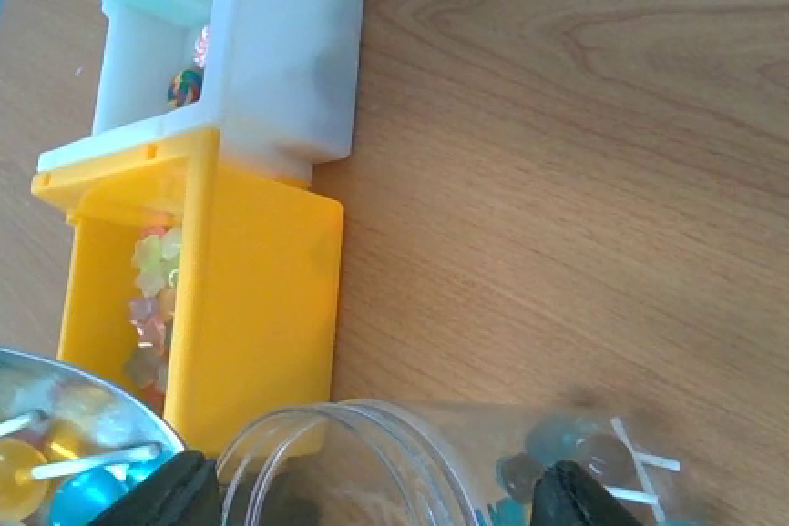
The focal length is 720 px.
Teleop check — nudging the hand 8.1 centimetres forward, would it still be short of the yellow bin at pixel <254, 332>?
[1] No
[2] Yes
[2]
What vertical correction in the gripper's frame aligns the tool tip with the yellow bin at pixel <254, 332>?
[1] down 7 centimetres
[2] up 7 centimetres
[1]
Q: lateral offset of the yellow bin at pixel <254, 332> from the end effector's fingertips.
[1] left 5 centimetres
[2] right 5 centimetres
[1]
